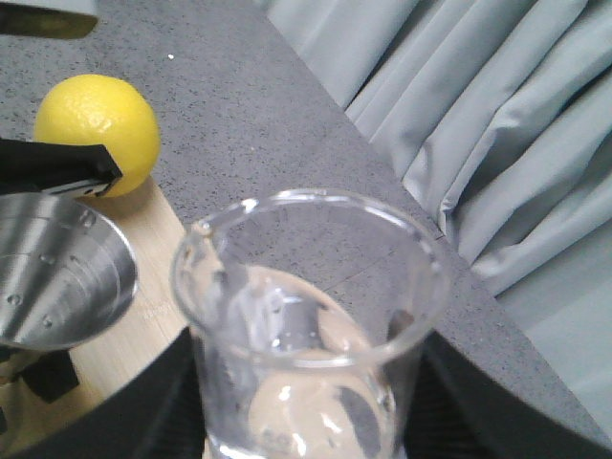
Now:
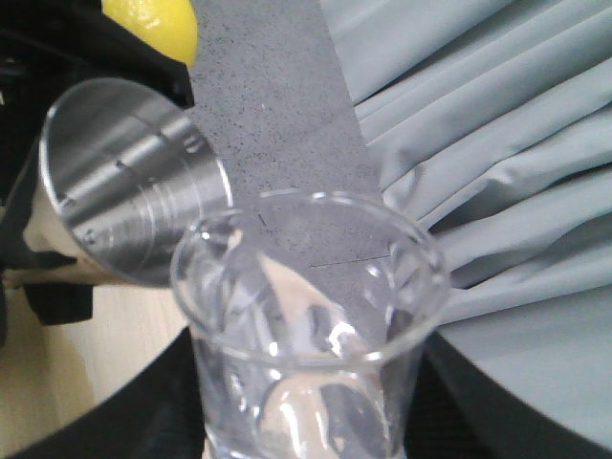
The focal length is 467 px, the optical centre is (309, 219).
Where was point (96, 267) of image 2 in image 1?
moved
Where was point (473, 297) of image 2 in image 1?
[528, 249]
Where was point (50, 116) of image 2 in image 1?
out of view
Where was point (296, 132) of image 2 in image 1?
[293, 158]
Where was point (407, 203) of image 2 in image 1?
[430, 181]
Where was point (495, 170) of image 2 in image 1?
[499, 118]
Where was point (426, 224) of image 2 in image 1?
[454, 195]
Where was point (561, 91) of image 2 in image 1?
[533, 16]
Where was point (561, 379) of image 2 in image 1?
out of view
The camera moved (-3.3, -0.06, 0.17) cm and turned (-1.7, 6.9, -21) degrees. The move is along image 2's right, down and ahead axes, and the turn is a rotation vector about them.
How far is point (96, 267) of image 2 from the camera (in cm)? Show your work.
Same point in image 1: it moved, so can't triangulate
Depth: about 9.2 cm
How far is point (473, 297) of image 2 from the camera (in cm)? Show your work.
Same point in image 1: (528, 249)
Lens distortion: small
Without the rotation = (528, 249) rotated by (1.7, -6.9, 21) degrees = (442, 297)
Parallax in x = 442 - 473 = -31 px
Pixels from centre = 442 - 309 = 133 px
Depth = (focal length * move right - pixels from centre * move ahead) / parallax = (467 * (-3.3) - 133 * 0.17) / (-31) = (-1541.1 - 22.61) / (-31) = -1563.71 / (-31) = 50.4 cm
